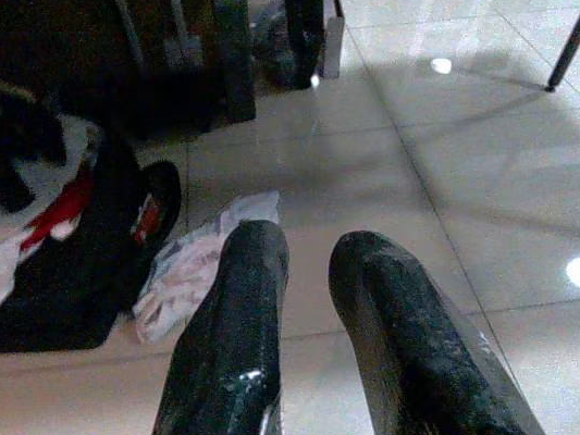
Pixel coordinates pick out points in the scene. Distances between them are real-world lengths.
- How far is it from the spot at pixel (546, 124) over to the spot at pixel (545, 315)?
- 52.3 cm.
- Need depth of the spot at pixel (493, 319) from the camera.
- 78.8 cm.
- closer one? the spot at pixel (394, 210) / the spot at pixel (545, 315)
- The spot at pixel (545, 315).
